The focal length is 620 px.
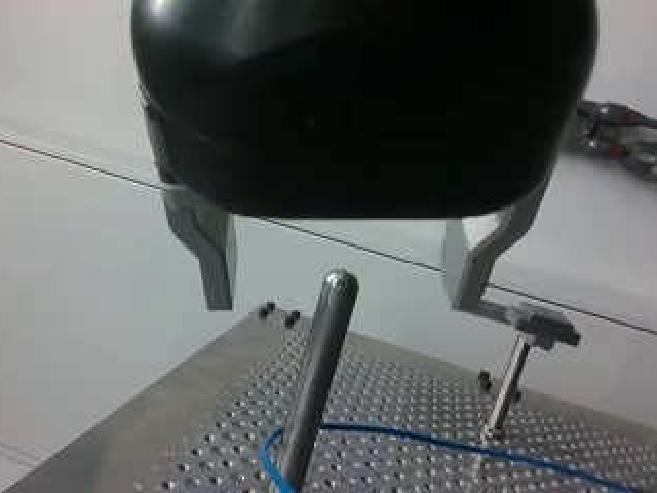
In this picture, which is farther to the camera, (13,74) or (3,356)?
(13,74)

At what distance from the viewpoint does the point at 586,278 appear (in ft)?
4.322

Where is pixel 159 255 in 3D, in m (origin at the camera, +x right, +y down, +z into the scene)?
(-0.334, 0.018, 1.215)

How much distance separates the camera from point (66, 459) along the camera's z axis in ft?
1.059

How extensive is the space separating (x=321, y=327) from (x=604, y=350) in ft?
3.310

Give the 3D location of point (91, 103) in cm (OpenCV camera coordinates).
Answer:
(-56.6, -34.0, 147.7)

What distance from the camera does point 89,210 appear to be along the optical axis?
4.038 ft

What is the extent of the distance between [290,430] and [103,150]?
1293mm

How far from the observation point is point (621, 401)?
42.75 inches

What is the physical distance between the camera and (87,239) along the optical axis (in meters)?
1.241

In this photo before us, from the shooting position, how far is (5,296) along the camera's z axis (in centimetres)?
130.1

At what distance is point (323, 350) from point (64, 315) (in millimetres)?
1214

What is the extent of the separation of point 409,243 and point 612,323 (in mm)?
384

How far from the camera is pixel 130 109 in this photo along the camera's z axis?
1457 mm

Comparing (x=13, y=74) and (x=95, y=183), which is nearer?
(x=95, y=183)

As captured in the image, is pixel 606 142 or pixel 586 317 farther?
pixel 606 142

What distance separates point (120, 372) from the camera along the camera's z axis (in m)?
1.270
